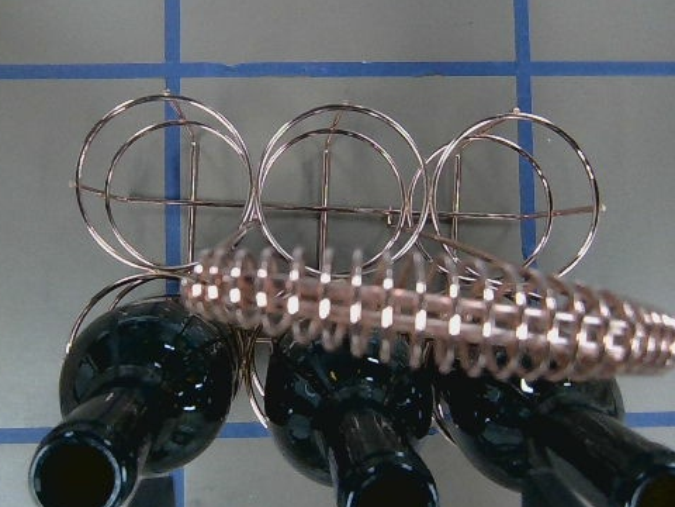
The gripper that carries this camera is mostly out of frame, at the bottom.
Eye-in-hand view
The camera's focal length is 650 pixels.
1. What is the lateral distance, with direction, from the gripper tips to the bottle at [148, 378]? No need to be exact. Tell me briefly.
About 0.06 metres left.
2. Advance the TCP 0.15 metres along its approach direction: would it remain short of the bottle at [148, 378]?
no
